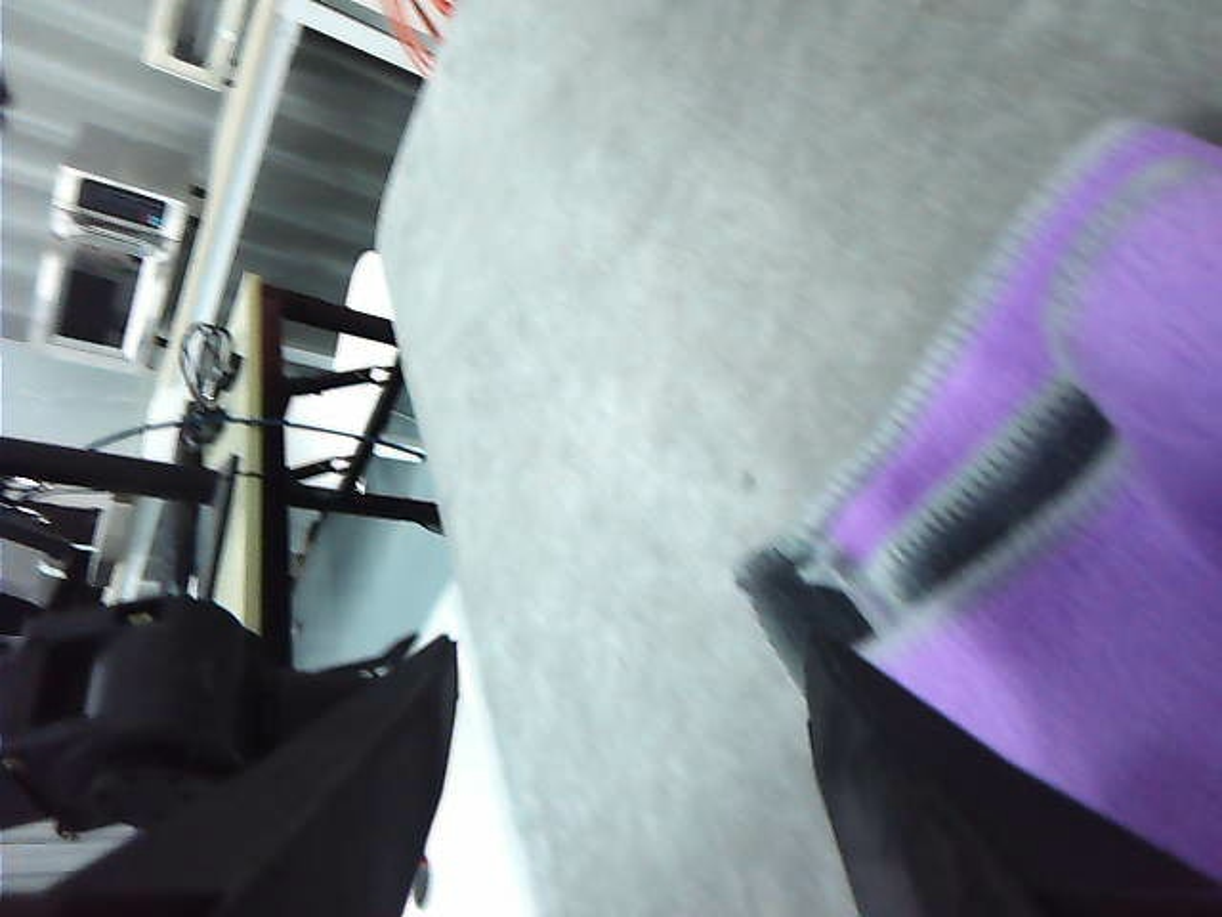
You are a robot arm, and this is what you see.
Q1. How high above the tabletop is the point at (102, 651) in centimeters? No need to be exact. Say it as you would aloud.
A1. thirteen centimetres

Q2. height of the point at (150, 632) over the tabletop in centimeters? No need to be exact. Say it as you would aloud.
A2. eleven centimetres

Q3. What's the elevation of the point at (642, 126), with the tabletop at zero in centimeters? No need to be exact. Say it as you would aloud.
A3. zero centimetres

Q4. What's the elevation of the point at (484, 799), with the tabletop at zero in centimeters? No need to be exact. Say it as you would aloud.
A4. zero centimetres

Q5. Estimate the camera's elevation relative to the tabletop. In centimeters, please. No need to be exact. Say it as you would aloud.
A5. fourteen centimetres

